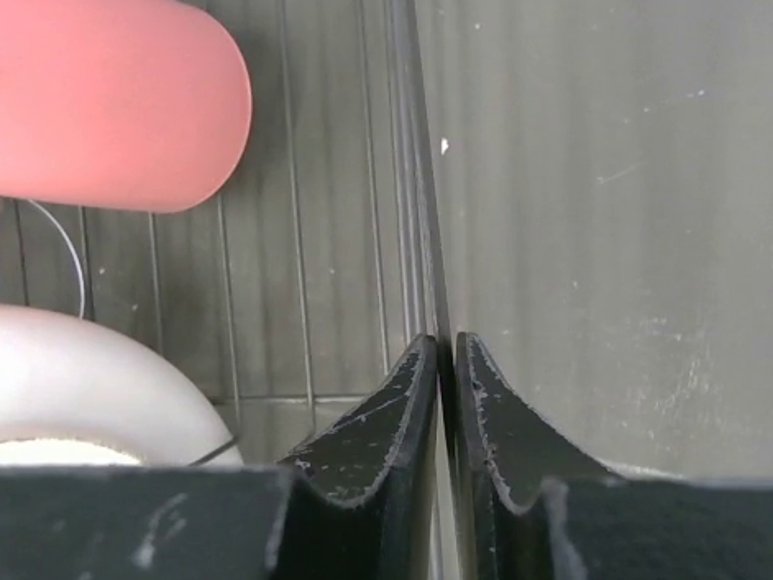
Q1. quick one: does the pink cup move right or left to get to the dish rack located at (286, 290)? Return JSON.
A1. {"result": "right"}

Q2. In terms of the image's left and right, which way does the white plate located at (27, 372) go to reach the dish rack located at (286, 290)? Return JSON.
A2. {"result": "right"}

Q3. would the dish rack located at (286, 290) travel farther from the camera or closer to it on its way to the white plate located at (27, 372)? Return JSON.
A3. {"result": "closer"}

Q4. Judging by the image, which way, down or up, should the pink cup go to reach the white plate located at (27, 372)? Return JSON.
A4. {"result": "down"}

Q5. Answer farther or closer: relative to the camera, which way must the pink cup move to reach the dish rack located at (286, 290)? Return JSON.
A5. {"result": "farther"}

